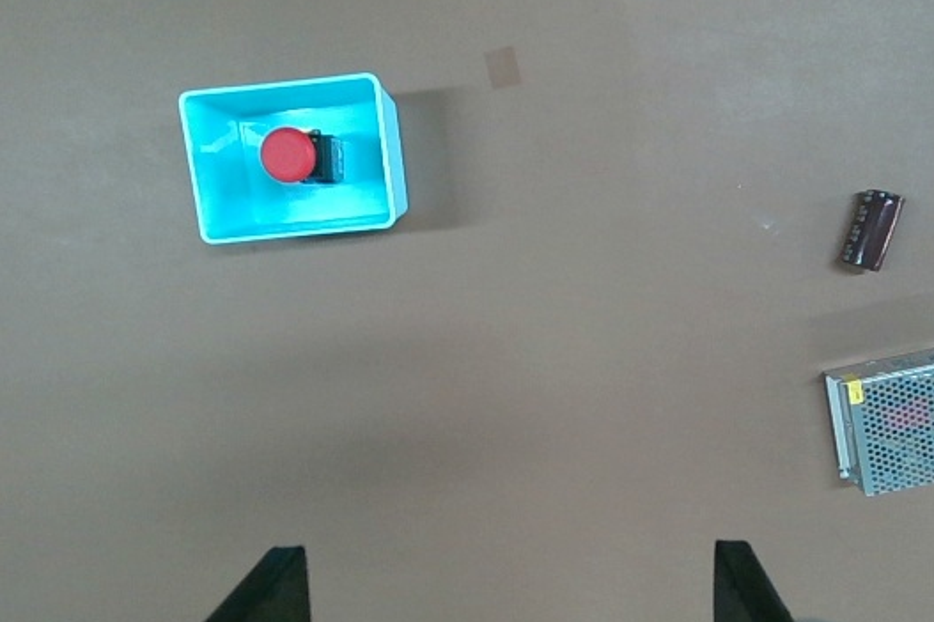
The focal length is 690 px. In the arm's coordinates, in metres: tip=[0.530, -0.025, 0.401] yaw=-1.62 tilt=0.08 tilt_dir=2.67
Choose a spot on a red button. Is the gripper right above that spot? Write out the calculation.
Red button: pixel (287, 149)
Going straight down, the gripper lands at: (563, 294)
Offset right in the image ≈ -0.186 m
Offset up in the image ≈ 0.119 m
Image right, in the arm's axes = (cos(yaw), sin(yaw)) = (cos(-1.62), sin(-1.62)) = (-0.049, -0.999)
Image up, in the arm's axes = (-sin(yaw), cos(yaw)) = (0.999, -0.049)
Move = offset right * image right + offset up * image up = -0.186 * (-0.049, -0.999) + 0.119 * (0.999, -0.049) = (0.128, 0.180) m
New position = tip + move = (0.530, -0.025) + (0.128, 0.180) = (0.658, 0.155) m
Length of the move = sqrt(0.128^2 + 0.180^2) = 0.221 m
Lined up (within 0.02 m)? 0.221 >= 0.02, so no
